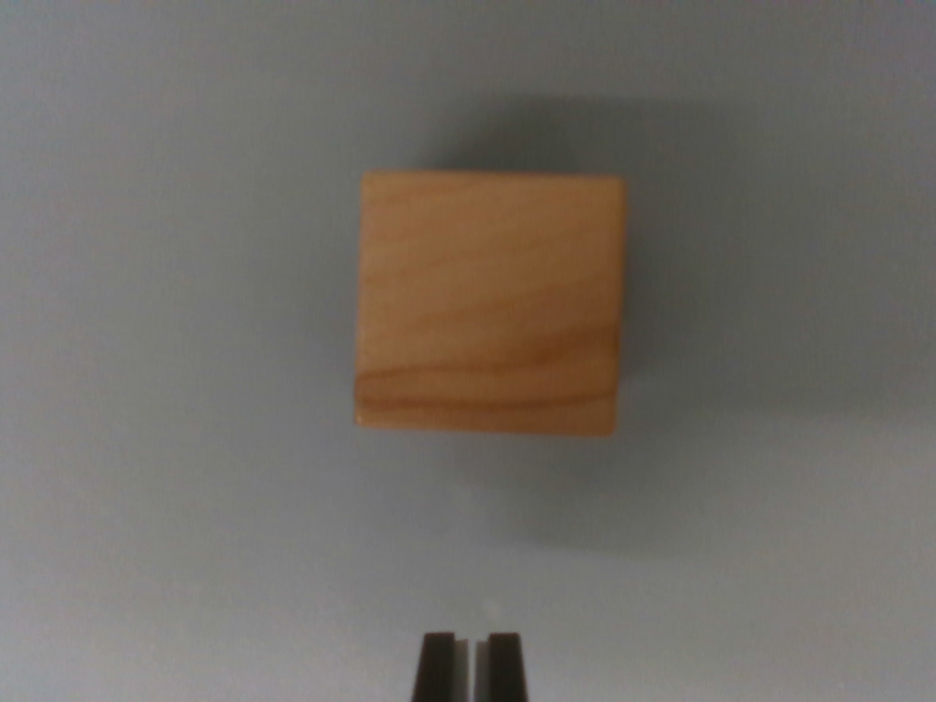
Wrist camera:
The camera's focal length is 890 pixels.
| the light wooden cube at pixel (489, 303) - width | 4.3 cm |
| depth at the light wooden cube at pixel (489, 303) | 14.6 cm |
